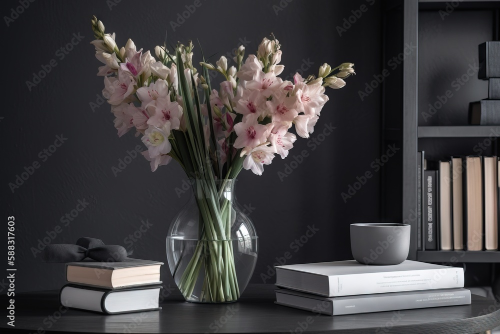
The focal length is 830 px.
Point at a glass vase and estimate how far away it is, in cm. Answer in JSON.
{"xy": [211, 244], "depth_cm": 141.0}
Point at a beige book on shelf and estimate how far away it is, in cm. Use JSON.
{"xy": [491, 203], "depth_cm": 186.2}
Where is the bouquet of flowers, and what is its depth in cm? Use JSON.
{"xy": [211, 122], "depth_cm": 142.5}
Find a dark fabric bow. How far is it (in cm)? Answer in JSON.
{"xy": [83, 252], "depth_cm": 143.7}
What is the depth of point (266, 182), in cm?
202.3
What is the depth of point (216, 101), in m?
1.44
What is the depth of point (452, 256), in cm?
183.6
